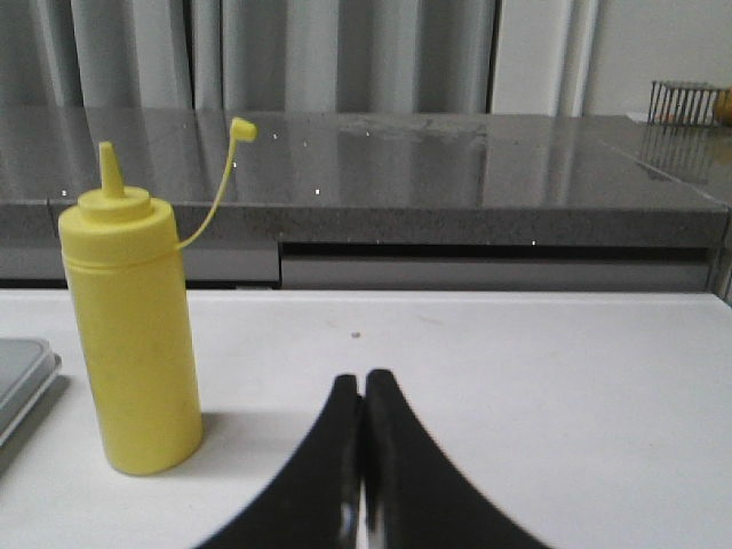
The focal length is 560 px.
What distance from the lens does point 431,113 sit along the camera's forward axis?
1.117 m

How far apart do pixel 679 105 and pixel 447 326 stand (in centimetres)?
77.7

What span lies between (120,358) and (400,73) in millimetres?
921

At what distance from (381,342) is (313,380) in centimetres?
8.0

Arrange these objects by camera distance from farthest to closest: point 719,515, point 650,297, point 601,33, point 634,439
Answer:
point 601,33 → point 650,297 → point 634,439 → point 719,515

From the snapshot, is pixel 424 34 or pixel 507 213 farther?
pixel 424 34

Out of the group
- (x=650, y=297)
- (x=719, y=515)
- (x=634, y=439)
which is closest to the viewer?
(x=719, y=515)

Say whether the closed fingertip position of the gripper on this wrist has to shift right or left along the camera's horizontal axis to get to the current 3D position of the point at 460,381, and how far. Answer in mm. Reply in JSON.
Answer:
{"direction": "right", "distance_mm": 76}

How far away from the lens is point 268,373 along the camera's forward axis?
1.524ft

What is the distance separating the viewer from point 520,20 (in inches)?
41.68

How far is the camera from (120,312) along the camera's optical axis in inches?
12.39

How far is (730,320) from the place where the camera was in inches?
21.61

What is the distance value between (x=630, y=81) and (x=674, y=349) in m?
0.773

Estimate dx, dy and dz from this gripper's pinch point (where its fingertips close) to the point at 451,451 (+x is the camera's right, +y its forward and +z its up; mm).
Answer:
(57, 265, -96)

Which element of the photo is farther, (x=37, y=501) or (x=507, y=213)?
(x=507, y=213)

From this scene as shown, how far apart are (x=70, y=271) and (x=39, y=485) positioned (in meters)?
0.144

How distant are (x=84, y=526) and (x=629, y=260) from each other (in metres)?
0.544

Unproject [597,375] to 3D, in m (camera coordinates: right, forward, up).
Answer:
(0.192, 0.464, -0.094)

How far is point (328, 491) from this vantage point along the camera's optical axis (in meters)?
0.073

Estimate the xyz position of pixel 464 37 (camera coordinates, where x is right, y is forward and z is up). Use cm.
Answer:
(19.6, 108.9, 43.1)

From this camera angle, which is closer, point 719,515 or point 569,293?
point 719,515

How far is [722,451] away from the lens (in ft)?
1.256

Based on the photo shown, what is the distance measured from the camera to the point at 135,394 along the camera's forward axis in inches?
13.22

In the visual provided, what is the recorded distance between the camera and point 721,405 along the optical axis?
1.407ft

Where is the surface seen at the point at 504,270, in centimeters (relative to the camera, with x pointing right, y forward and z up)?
(15.2, 60.4, -1.0)

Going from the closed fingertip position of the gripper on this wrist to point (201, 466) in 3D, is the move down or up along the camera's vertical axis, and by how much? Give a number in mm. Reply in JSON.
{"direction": "down", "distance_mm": 101}

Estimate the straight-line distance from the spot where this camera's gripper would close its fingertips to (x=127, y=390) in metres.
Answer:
0.264
